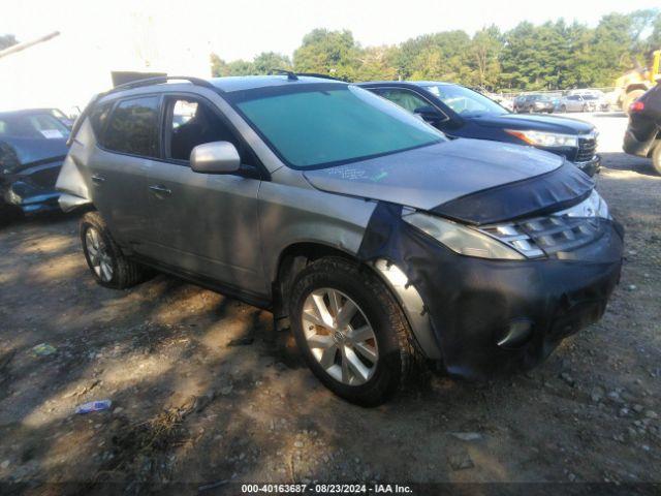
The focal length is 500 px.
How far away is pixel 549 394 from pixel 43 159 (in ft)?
24.8

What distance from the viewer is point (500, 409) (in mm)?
2639

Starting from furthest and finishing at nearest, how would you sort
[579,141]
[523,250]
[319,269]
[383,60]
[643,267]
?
1. [383,60]
2. [579,141]
3. [643,267]
4. [319,269]
5. [523,250]

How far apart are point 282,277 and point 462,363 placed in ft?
3.96

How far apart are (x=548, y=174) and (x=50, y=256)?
18.5 ft

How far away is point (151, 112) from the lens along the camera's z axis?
375 centimetres

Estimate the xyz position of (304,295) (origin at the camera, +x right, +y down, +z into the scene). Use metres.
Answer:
(-0.15, 0.26, 2.76)

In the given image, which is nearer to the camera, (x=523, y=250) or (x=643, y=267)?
(x=523, y=250)

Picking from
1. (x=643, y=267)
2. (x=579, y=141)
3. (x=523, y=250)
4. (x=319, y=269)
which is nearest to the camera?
(x=523, y=250)

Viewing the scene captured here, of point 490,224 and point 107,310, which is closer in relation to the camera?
point 490,224

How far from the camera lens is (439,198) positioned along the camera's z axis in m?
2.34

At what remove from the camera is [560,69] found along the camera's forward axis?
211 ft

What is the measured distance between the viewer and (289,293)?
290 centimetres

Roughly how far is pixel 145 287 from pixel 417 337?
3260mm

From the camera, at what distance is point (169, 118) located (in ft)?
11.8

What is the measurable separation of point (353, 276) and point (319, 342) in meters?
0.54

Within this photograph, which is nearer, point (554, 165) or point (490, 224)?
point (490, 224)

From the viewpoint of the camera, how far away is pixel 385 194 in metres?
2.44

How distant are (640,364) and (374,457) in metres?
1.71

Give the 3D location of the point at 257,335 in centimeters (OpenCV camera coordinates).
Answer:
(-54, 64, 366)

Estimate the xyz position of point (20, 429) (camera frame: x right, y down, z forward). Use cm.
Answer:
(-173, 101, 277)

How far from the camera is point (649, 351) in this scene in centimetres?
299

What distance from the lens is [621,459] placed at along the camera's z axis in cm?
223
